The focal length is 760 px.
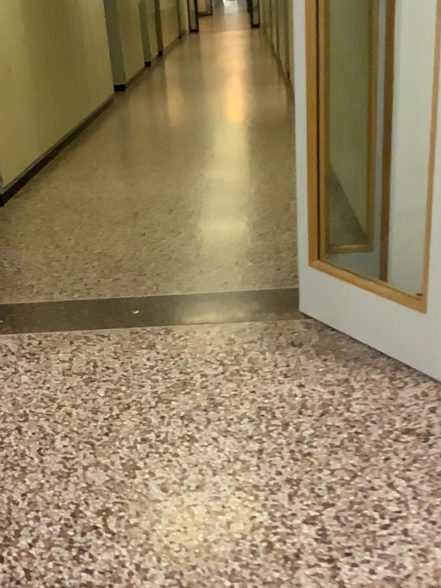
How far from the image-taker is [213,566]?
6.98 ft

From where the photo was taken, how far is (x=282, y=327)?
360 centimetres

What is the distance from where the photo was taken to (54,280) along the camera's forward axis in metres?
4.33

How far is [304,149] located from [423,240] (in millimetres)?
865

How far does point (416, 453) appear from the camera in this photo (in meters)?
2.56

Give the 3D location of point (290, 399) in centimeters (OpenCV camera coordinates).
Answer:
(27, 41, 296)

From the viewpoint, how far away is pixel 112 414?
2927 millimetres

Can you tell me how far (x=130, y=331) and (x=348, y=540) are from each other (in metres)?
1.74

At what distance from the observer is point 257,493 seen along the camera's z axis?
2.42 metres

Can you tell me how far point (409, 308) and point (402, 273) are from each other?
1.51ft

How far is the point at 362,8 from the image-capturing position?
10.9 feet

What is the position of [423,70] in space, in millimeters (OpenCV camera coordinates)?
(820, -902, 3122)

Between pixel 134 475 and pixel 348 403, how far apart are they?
0.87m

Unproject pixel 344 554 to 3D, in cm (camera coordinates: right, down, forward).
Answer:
(34, 73, 213)

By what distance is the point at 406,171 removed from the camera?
135 inches

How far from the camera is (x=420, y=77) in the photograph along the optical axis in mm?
3212
